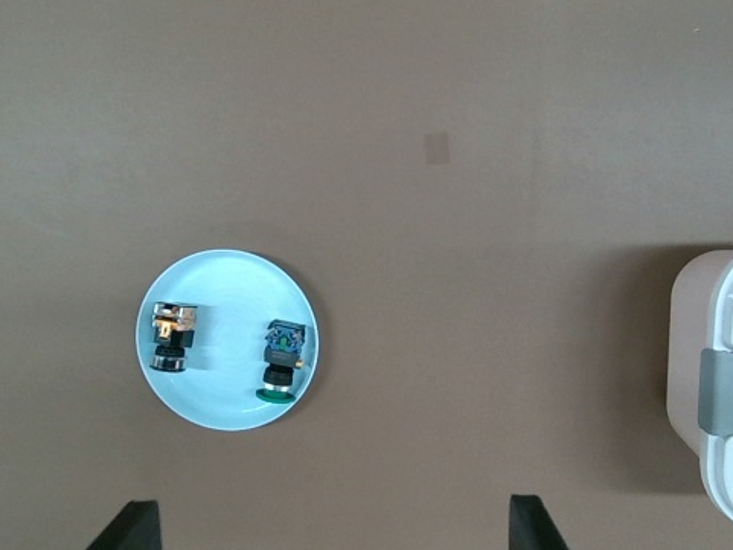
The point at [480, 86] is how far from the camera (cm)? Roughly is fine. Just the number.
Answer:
56
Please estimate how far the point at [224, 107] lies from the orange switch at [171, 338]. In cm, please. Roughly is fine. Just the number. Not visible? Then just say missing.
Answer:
23
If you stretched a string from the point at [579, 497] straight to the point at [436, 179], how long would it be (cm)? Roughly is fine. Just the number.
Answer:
36
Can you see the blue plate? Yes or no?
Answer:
yes
